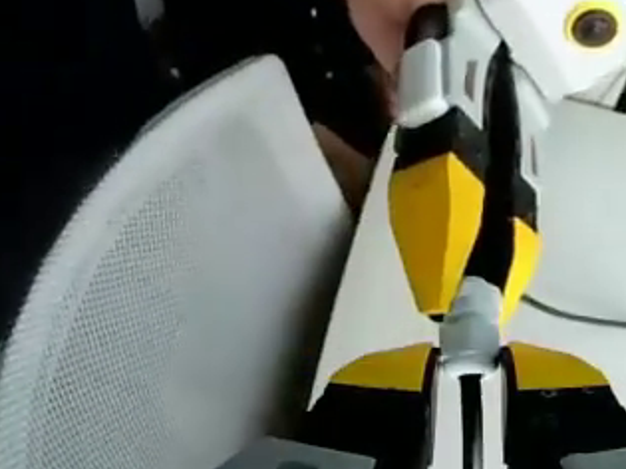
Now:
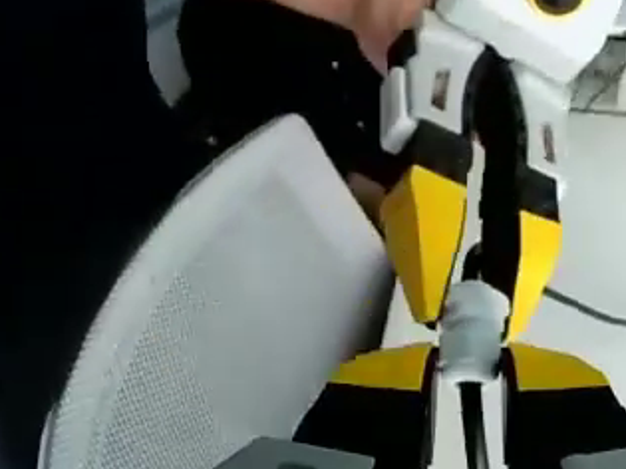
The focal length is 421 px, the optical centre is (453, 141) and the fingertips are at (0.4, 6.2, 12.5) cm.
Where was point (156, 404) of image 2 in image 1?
[104, 354]
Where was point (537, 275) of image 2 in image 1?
[521, 279]
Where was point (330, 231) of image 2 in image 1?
[294, 181]
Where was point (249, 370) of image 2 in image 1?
[201, 319]
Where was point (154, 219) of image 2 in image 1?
[116, 151]
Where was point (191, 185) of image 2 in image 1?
[159, 118]
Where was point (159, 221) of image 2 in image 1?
[122, 154]
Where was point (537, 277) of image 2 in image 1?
[521, 281]
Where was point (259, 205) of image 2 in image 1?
[227, 147]
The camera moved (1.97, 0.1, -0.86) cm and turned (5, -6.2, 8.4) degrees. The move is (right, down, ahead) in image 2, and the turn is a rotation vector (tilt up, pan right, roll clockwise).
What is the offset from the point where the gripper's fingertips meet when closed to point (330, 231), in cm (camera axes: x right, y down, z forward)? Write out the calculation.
Match in image 1: (294, 181)
Lens distortion: too large to triangulate
Estimated depth: about 36.6 cm
Right of the camera: about -11.2 cm
Down from the camera: about 8.2 cm
Offset = (right, down, depth) - fingertips = (-11.2, 8.2, 36.6) - (0.4, 6.2, 12.5) = (-11.6, 2.0, 24.1) cm
Between the fingers? no
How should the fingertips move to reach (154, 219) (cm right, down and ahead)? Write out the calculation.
Match in image 1: (116, 151)
Lens distortion: too large to triangulate
Estimated depth: about 22.3 cm
Right of the camera: about -19.8 cm
Down from the camera: about 5.2 cm
Offset = (right, down, depth) - fingertips = (-19.8, 5.2, 22.3) - (0.4, 6.2, 12.5) = (-20.2, -1.0, 9.8) cm
Between the fingers? no
